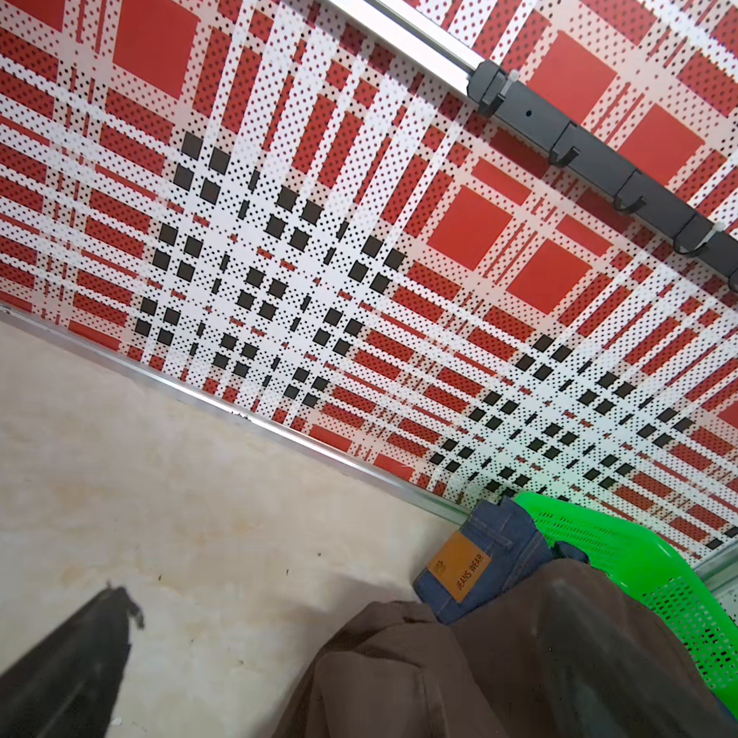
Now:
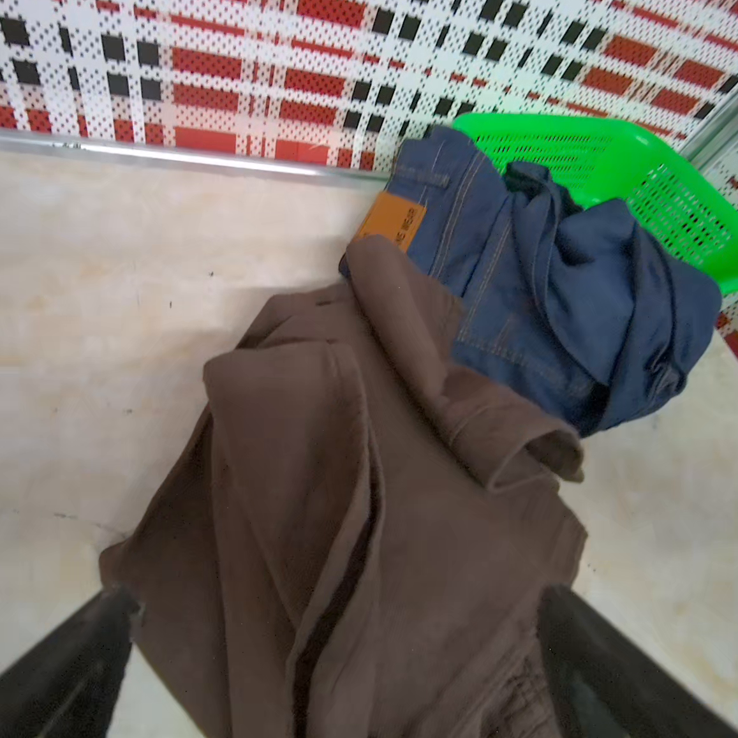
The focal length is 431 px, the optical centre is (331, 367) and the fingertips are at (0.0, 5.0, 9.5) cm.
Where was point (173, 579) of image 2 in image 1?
out of view
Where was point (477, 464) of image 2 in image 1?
out of view
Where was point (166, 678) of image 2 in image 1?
out of view
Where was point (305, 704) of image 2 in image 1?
out of view
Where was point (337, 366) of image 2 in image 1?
[425, 695]
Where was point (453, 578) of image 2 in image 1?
out of view
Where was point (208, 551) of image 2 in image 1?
out of view
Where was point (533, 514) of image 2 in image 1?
out of view
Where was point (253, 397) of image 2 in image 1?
[361, 706]
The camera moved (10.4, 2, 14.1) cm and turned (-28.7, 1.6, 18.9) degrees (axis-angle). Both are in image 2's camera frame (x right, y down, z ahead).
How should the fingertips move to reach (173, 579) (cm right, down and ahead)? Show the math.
Same point in image 1: out of view, so can't triangulate
Estimated depth ≈ 24.7 cm
Right of the camera ≈ -9.1 cm
Down from the camera ≈ 11.4 cm
From the fingertips = (right, down, depth) - fingertips = (-9.1, 11.4, 24.7) - (0.0, 5.0, 9.5) = (-9.1, 6.4, 15.2) cm
Is that point where the fingertips would close? no
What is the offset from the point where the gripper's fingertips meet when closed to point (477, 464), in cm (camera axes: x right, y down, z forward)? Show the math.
Same point in image 1: out of view, so can't triangulate
Estimated depth ≈ 22.4 cm
Right of the camera ≈ 7.6 cm
Down from the camera ≈ 4.7 cm
From the fingertips = (right, down, depth) - fingertips = (7.6, 4.7, 22.4) - (0.0, 5.0, 9.5) = (7.6, -0.3, 12.9) cm
Is that point where the fingertips would close? no
